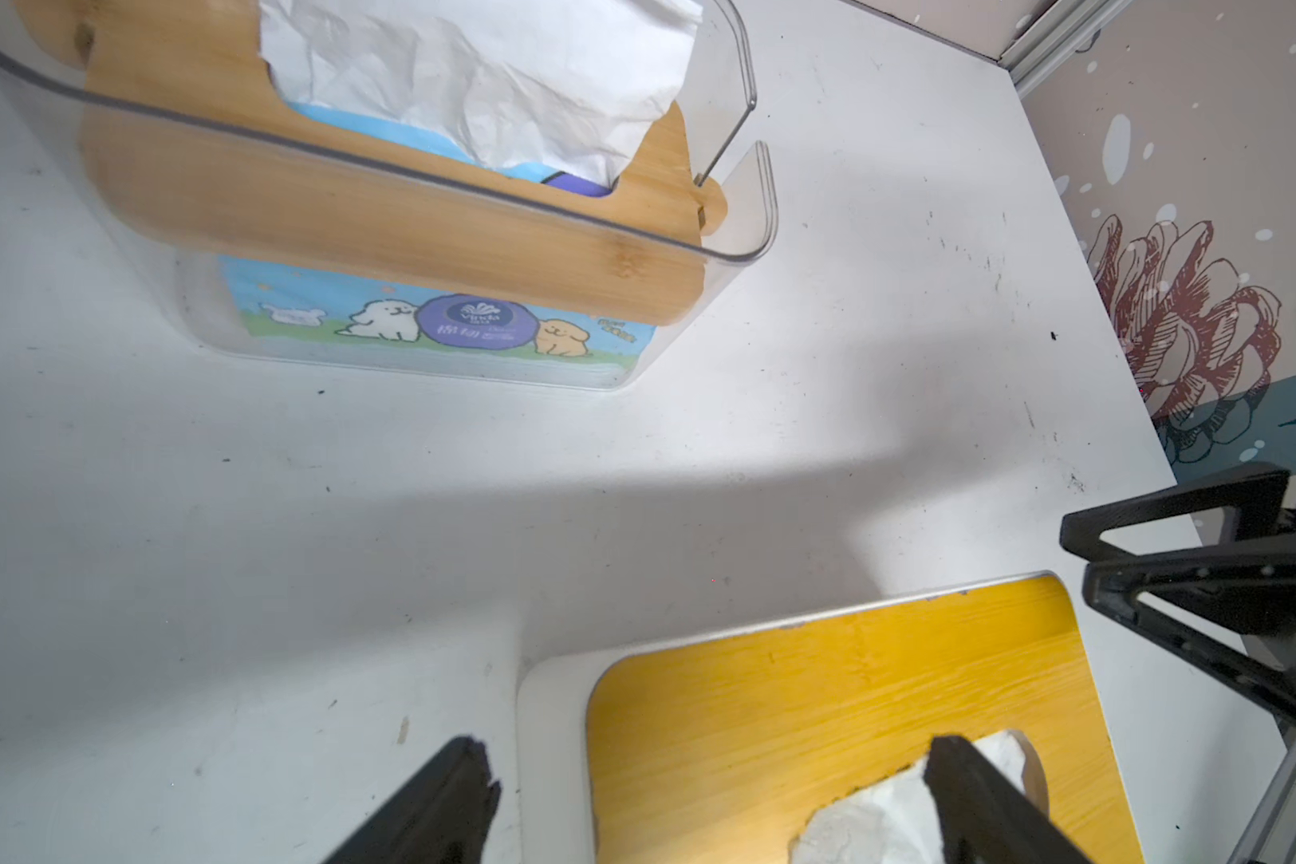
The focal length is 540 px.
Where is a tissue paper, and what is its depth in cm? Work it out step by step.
Position in the image: (543, 74)
Endpoints: (275, 86), (680, 86)
Size in the image = 680 - 275 = 405 px
Physical size ~ 11.7 cm
Distance from the camera = focal length * physical size / size in the image = 540 * 11.7 / 405 = 15.6 cm
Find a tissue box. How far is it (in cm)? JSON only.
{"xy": [315, 240], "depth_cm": 14.4}
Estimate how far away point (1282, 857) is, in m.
0.44
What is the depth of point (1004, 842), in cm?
7.1
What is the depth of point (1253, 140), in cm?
51.1
